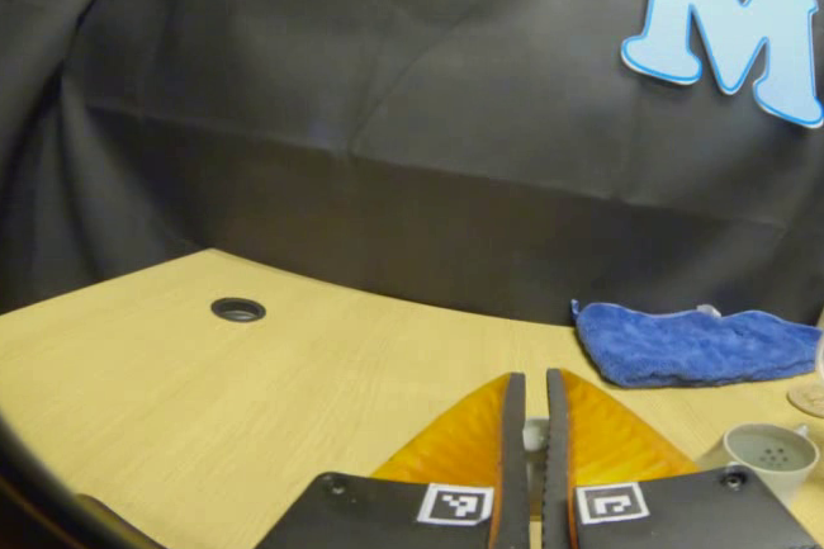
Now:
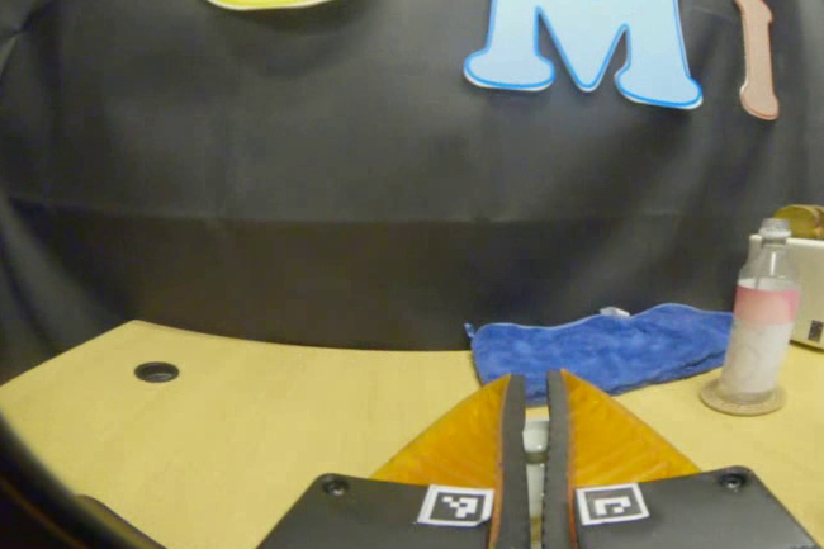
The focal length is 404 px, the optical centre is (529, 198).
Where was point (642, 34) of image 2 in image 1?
[779, 49]
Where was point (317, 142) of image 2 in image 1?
[465, 96]
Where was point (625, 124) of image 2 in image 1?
[754, 132]
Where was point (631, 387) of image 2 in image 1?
[730, 380]
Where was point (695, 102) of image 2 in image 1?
[817, 122]
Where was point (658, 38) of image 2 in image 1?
[793, 55]
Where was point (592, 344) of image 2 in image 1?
[694, 336]
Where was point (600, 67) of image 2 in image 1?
[741, 73]
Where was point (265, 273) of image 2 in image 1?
[380, 218]
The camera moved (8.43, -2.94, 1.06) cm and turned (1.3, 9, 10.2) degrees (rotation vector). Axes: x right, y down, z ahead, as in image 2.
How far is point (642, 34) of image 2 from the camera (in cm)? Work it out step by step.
Match in image 1: (779, 49)
Lens distortion: too large to triangulate
Depth by eye ~ 56.8 cm
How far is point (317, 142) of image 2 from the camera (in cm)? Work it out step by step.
Match in image 1: (465, 96)
Lens distortion: too large to triangulate
Depth by eye ~ 43.0 cm
